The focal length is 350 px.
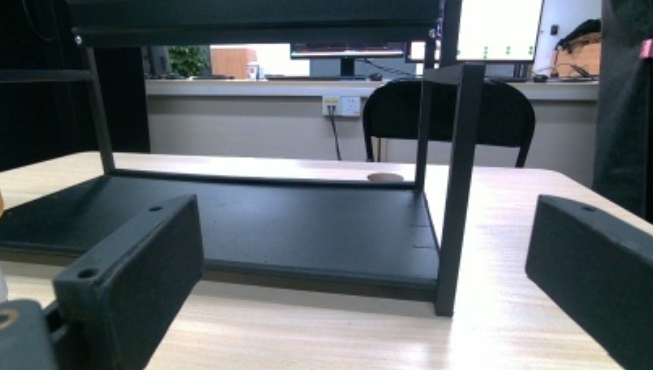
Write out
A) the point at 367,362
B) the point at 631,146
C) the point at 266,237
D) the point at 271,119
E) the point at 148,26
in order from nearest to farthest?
1. the point at 367,362
2. the point at 266,237
3. the point at 148,26
4. the point at 631,146
5. the point at 271,119

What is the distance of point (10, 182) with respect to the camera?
47.8 cm

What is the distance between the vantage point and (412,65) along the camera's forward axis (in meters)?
1.847

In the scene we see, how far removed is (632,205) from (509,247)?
1.218 m

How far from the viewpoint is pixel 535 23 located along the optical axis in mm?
1570

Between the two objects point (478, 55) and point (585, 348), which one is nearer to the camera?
point (585, 348)

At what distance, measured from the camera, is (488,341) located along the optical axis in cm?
18.6

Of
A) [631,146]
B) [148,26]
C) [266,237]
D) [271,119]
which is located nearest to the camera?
[266,237]

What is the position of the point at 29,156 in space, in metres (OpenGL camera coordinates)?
(-1.130, 0.108, -1.352)

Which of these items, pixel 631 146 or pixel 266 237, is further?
pixel 631 146

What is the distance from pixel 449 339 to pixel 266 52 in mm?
3773

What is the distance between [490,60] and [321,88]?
2.706 feet

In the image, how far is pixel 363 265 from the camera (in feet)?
0.759

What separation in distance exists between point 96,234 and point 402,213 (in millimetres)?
263

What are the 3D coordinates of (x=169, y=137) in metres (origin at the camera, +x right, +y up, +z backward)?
(-0.779, 0.237, -1.756)

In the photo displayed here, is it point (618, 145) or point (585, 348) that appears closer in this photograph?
point (585, 348)

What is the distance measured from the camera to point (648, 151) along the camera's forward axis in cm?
111.0

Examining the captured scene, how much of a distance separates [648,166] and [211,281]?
1.437m

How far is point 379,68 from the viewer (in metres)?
1.902

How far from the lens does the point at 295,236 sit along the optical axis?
276 millimetres

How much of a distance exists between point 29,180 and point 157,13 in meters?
0.322

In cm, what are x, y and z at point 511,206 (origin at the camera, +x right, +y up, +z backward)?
(20.8, -2.5, -39.3)

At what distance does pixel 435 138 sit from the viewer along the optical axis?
37.58 inches
